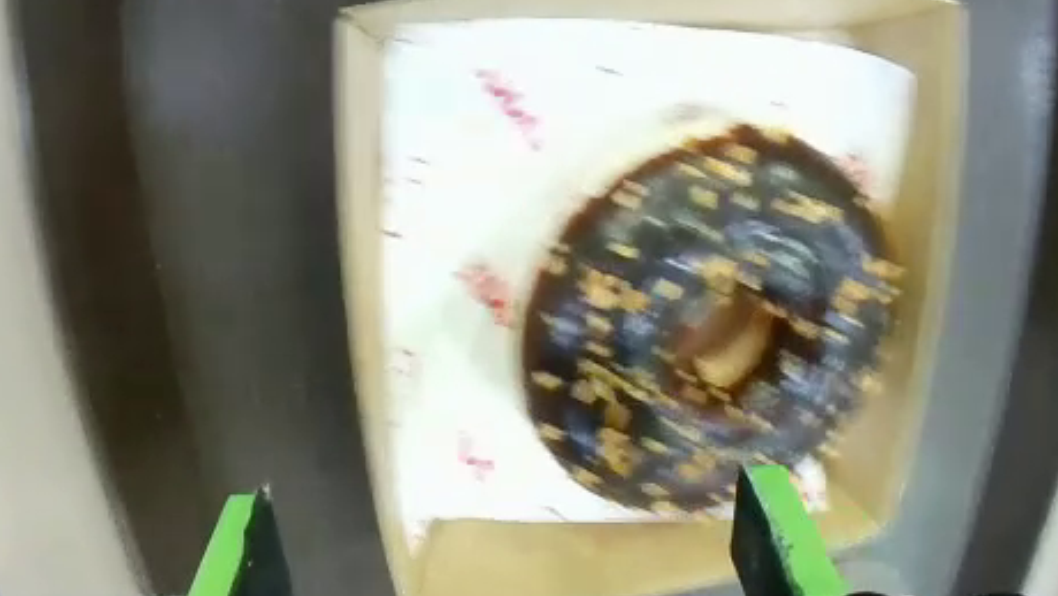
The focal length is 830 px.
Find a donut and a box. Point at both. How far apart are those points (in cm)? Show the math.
Donut: at (707, 316), depth: about 17.1 cm
Box: at (477, 571), depth: about 20.0 cm
Difference across the image: about 8.5 cm
Depth difference = 20.0 - 17.1 = 2.9 cm
Straight-line distance = sqrt(difference across the image^2 + depth difference^2) = sqrt(8.5^2 + 2.9^2) = 9.0 cm
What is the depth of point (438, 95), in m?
0.175
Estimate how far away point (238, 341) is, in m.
0.198
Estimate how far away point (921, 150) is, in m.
0.182
